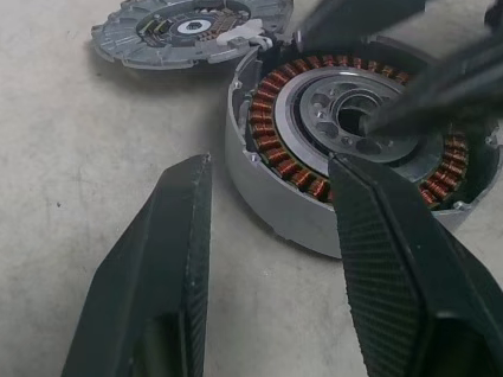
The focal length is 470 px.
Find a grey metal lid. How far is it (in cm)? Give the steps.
Position in the image: (169, 30)
Edges: (93, 39), (292, 9)
Apparent size = √((292 − 93)² + (39 − 9)²) = 201 px
Actual size ≈ 7.1 cm
Depth = focal length × actual size ÷ apparent size = 470 × 7.1 ÷ 201 = 16.6 cm
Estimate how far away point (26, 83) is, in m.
0.163
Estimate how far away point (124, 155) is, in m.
0.143
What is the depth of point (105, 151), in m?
0.144
